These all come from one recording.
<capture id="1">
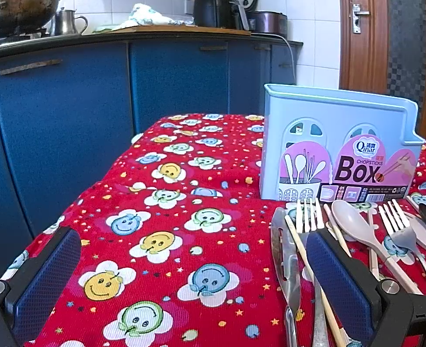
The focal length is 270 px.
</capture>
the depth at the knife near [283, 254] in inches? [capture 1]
7.8 inches
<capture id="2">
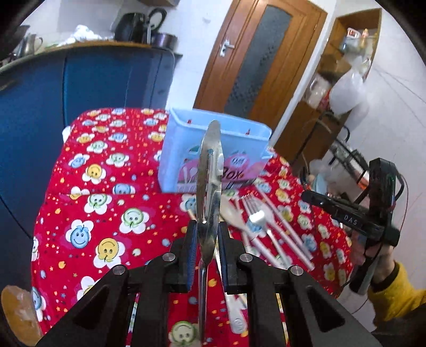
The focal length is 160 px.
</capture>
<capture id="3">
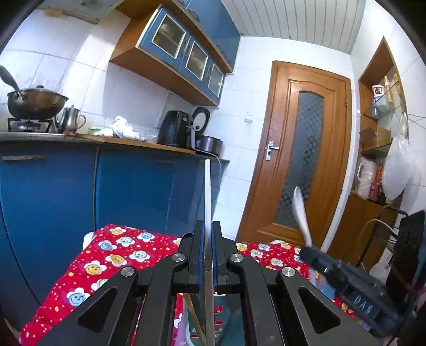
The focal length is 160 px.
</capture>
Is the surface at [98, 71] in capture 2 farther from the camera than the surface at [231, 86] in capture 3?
no
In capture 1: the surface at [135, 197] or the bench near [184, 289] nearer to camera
the bench near [184, 289]
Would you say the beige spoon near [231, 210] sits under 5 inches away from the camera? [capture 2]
no
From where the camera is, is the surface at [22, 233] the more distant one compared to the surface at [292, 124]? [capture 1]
yes
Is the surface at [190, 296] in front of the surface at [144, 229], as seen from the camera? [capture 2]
yes
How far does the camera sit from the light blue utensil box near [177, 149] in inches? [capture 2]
7.8 inches
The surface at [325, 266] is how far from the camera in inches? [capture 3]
4.4 inches
